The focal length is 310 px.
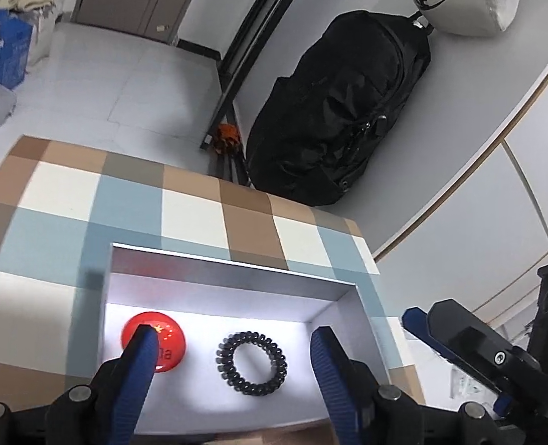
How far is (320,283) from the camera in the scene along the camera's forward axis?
0.218 meters

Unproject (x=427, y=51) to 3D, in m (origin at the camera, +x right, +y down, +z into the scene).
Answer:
(0.287, -0.314, 0.450)

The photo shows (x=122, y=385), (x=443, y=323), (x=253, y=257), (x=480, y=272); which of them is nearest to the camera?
(x=122, y=385)

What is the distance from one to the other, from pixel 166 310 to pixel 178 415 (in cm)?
7.4

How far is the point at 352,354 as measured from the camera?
8.43 inches

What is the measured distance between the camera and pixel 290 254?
31.9cm

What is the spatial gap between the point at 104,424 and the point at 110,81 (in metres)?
1.548

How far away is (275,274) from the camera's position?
19.8 centimetres

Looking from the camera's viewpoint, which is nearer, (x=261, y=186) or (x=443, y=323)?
(x=443, y=323)

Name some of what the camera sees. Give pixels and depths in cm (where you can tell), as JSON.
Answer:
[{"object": "black spiral hair tie", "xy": [251, 363]}, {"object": "red round badge", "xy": [161, 344]}, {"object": "checked tablecloth", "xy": [58, 236], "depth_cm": 18.9}, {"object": "black bag", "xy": [339, 106], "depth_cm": 47.8}, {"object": "grey open box", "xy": [234, 269], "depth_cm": 18.5}]

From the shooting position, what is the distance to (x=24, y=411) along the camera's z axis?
0.170 ft

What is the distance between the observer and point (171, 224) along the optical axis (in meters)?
0.263

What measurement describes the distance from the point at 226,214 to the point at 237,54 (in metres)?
1.947

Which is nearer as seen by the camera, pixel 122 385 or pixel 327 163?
pixel 122 385

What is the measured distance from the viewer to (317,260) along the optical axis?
336 millimetres

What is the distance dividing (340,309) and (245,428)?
14.1cm

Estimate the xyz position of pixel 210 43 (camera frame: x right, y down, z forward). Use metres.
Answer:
(-0.442, -1.411, 2.091)

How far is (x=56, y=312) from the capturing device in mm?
153
